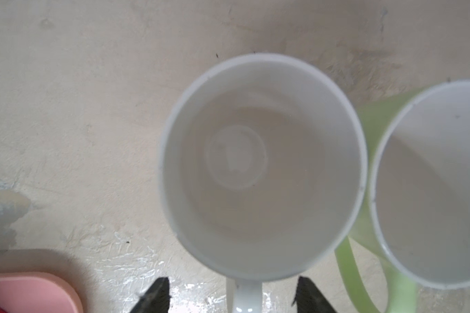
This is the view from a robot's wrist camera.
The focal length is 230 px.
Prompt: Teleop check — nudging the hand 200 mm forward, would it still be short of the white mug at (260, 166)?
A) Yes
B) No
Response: B

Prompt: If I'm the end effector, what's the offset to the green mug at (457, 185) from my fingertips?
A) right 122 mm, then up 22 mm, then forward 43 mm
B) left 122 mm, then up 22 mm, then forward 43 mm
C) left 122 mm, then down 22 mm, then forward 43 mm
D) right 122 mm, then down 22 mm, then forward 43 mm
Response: A

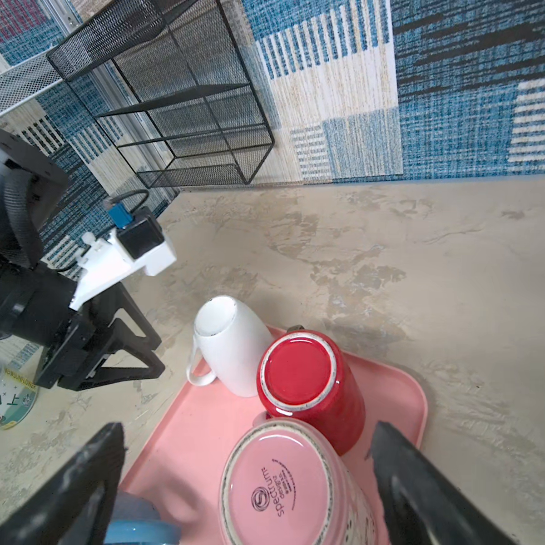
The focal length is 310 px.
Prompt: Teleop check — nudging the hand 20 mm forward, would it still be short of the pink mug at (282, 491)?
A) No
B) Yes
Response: B

